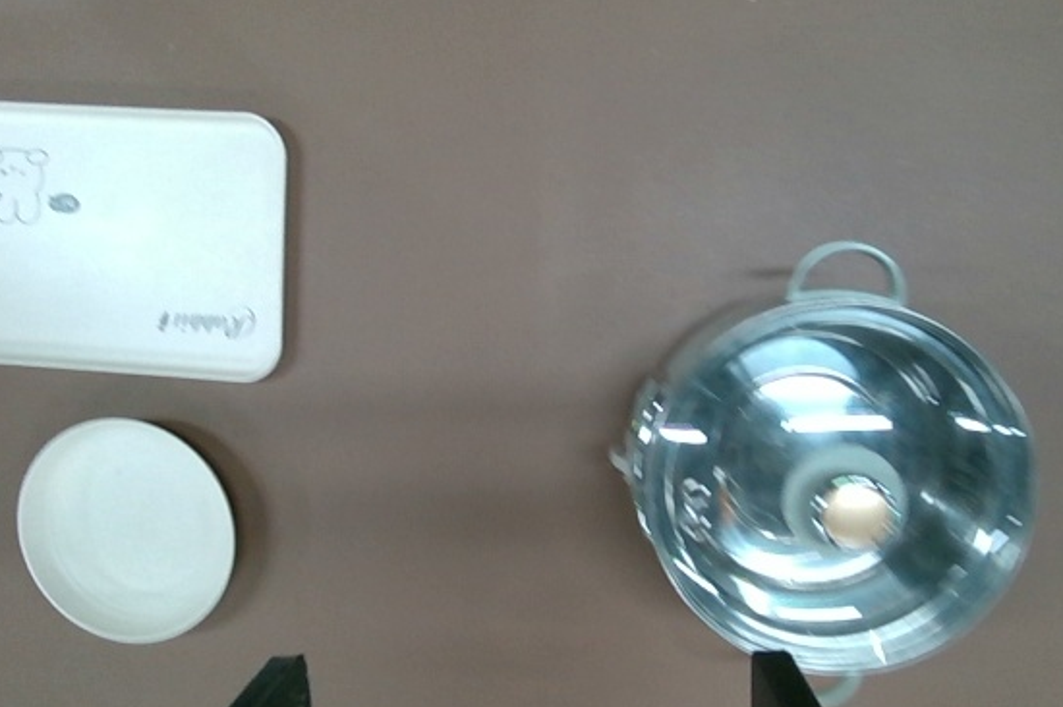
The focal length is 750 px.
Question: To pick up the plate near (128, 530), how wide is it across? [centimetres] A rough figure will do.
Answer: 19 cm

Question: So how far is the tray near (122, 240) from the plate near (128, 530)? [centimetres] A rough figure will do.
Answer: 25 cm

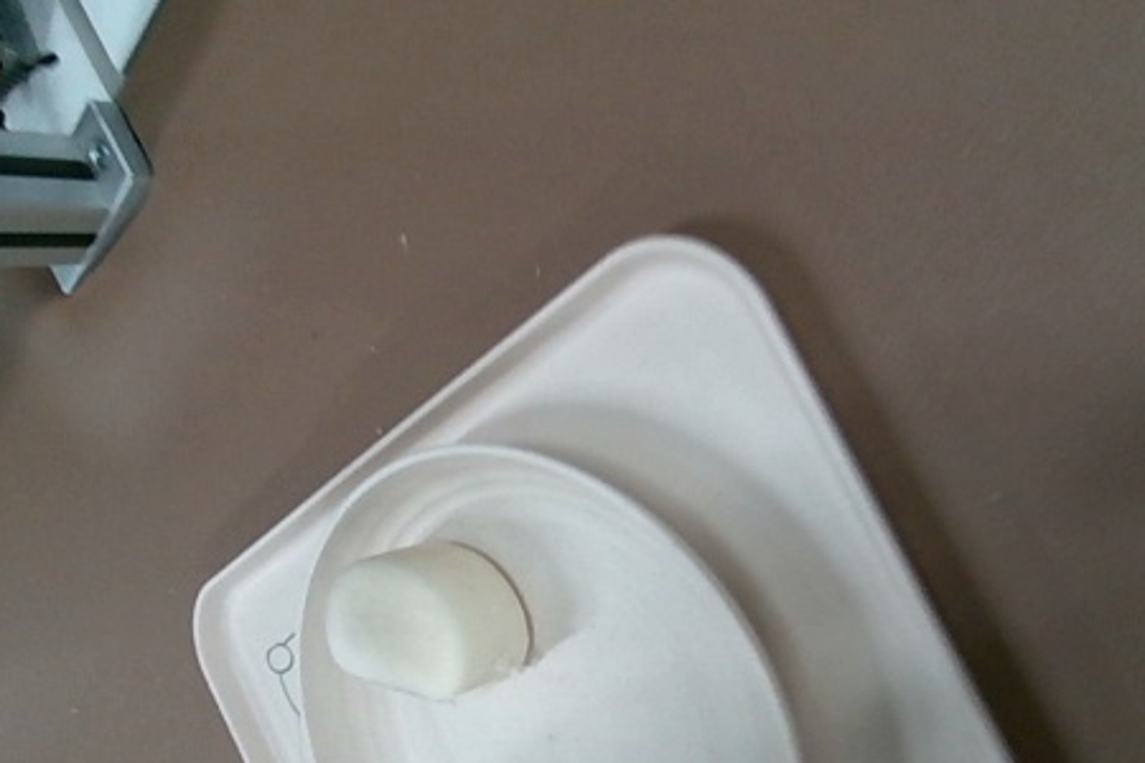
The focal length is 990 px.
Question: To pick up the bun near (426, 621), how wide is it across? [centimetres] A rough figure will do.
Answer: 6 cm

